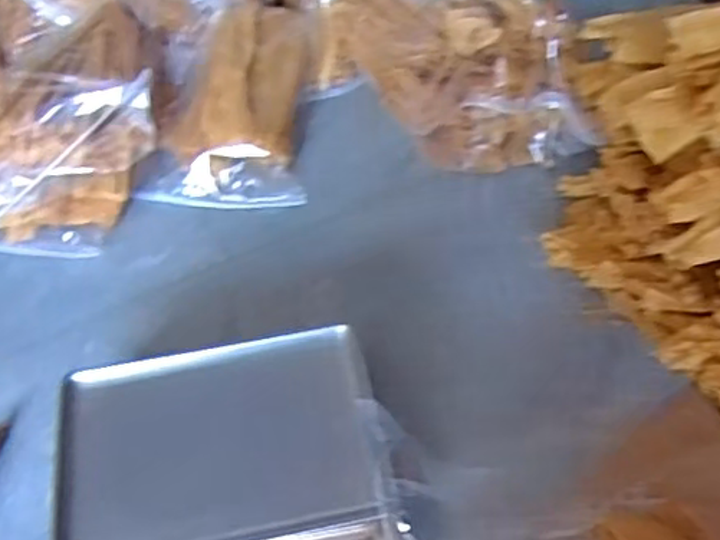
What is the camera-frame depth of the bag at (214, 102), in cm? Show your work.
Edge pixels: (233, 0), (233, 209)
True span across the view ~ 33.9 cm
Span in pixels = 209 - 0 = 209 px
Focal length ~ 830 px
Distance = focal length * true span / span in pixels = 830 * 33.9 / 209 = 134.6 cm
